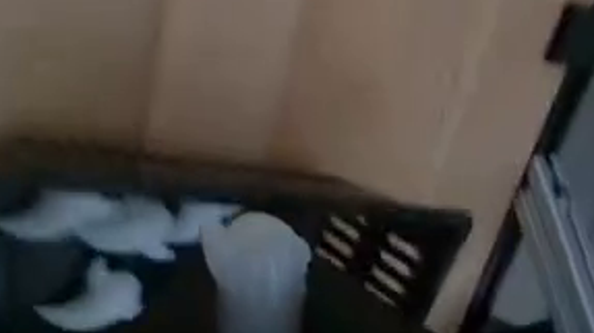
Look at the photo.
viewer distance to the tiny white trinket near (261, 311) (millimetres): 102
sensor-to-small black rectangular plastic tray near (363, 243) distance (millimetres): 229
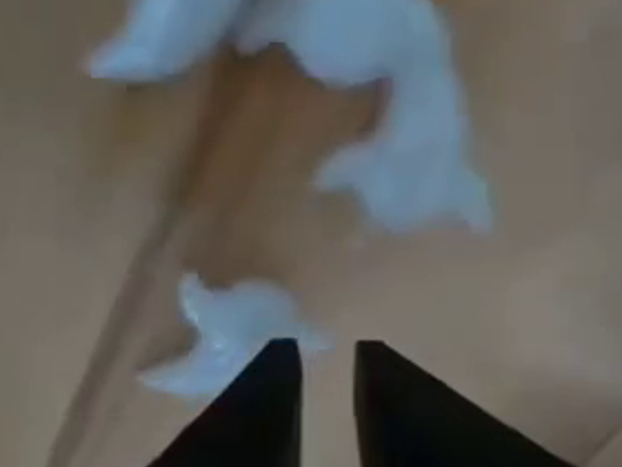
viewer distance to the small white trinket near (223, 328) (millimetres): 122
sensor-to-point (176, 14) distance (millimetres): 86
